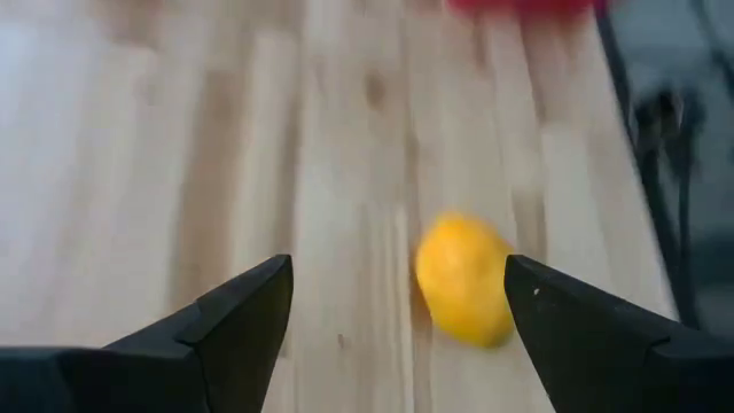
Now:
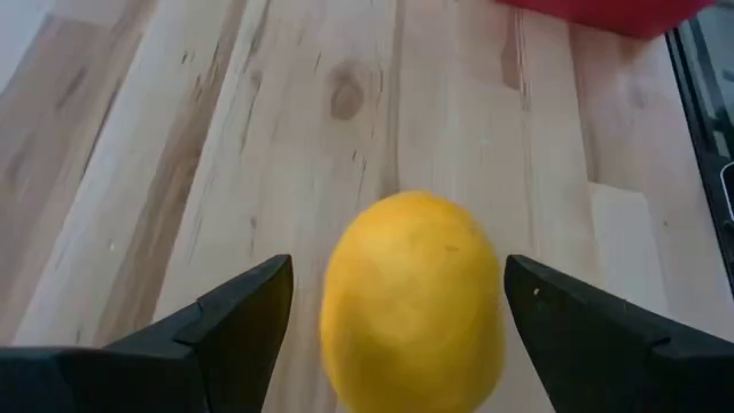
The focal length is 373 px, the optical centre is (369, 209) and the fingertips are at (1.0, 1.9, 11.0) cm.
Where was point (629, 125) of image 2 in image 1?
[566, 87]
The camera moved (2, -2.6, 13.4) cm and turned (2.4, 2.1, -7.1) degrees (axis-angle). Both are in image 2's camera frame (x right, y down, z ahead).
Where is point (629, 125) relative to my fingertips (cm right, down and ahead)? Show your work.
Match in image 1: (566, 87)
Lens distortion: small
Corrected for the turn = (566, 87) rotated by (-2.4, -2.1, 7.1) degrees = (559, 130)
Parallax in x = 559 - 629 = -70 px
Pixels from centre = 559 - 369 = 190 px
Depth = (focal length * move right - pixels from centre * move ahead) / parallax = (373 * 2 - 190 * 13.4) / (-70) = (746 - 2546) / (-70) = -1800 / (-70) = 25.7 cm
Right of the camera: about 18.1 cm
Down from the camera: about -5.9 cm
From the fingertips = (right, down, depth) - fingertips = (18.1, -5.9, 25.7) - (1.0, 1.9, 11.0) = (17.1, -7.8, 14.7) cm
Would the fingertips close on that exact spot? no
